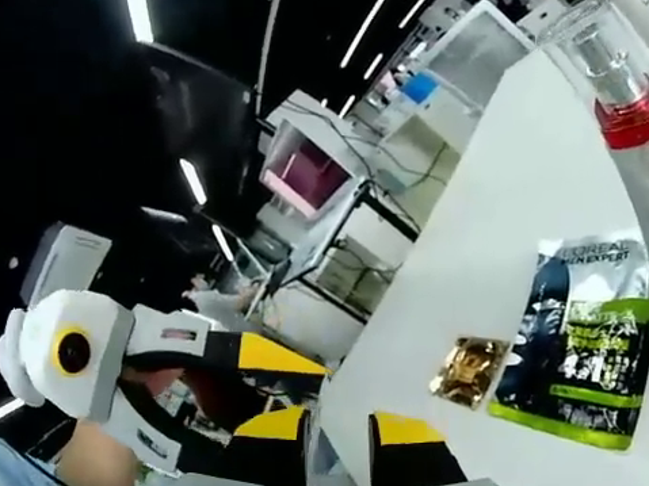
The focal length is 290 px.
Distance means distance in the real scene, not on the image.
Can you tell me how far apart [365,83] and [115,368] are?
5310 millimetres

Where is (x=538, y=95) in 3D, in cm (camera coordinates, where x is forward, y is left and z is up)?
(39.7, -41.5, 31.7)

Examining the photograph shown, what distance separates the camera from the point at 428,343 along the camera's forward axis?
0.918 feet

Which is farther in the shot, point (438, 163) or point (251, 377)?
point (438, 163)

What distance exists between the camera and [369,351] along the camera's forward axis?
0.386 meters

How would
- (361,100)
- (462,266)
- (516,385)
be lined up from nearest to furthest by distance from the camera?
(516,385) < (462,266) < (361,100)

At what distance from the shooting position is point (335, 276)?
259.7cm

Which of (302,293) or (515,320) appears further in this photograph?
(302,293)

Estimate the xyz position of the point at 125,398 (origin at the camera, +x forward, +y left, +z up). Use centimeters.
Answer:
(12.4, 12.4, -8.9)

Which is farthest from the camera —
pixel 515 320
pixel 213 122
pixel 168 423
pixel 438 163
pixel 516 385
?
pixel 438 163

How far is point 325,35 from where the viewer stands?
344.1 cm

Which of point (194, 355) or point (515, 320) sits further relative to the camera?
point (515, 320)

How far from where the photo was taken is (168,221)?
4.115 ft

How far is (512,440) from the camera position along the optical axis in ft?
0.396

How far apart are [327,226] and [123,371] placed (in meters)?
0.558

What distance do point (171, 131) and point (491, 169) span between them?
2.870ft

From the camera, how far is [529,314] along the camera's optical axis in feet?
0.588

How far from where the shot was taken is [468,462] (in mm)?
136

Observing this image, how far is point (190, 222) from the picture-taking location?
144.5cm

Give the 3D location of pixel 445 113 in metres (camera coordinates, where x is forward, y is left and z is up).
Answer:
(2.394, -1.131, 1.294)

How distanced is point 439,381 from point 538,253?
152 millimetres

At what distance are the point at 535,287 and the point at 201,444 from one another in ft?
0.867

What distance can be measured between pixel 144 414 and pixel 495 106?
33.83 inches
